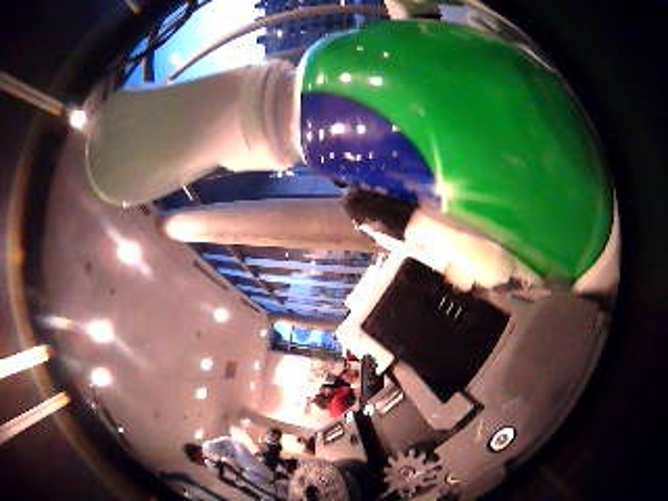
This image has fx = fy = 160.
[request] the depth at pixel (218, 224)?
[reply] 1.69 m from the camera.
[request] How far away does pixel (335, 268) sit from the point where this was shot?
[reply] 3.54 m from the camera.
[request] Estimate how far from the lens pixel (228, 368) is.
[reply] I'd say 3.48 m.
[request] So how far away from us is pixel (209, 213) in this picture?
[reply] Its depth is about 1.72 m.
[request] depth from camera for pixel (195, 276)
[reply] It's 3.01 m away.
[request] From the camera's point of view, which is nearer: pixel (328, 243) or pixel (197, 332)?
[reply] Pixel (328, 243) sits closer.
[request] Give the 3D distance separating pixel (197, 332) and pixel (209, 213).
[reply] Looks like 3.19 m.
